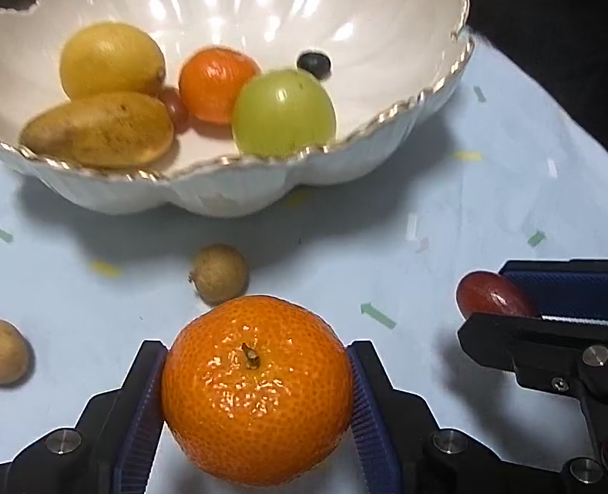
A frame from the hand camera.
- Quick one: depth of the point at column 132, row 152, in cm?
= 21
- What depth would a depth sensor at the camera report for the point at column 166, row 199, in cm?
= 17
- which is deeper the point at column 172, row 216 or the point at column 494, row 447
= point at column 172, row 216
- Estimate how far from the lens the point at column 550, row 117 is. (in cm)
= 26
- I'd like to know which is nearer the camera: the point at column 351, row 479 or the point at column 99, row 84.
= point at column 351, row 479
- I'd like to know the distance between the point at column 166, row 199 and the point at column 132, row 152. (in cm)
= 5
